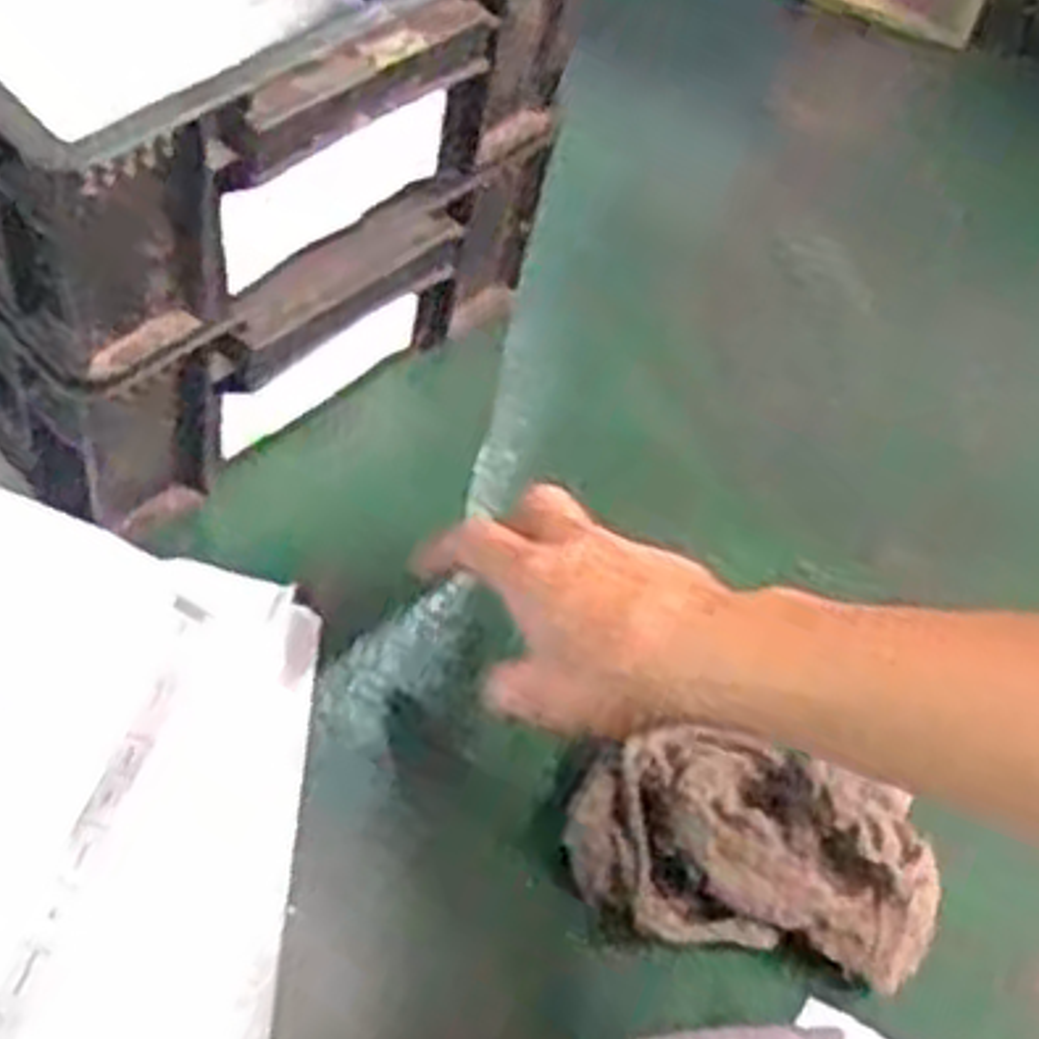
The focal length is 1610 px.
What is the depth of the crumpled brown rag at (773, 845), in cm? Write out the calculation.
Edges: (564, 809), (941, 895)
True size ~ 13.6 cm
Size in pixels = sqrt((941 - 564)**2 + (895 - 809)**2) = 387 px
Distance from the camera = focal length * true size / size in pixels = 1610 * 13.6 / 387 = 56.6 cm
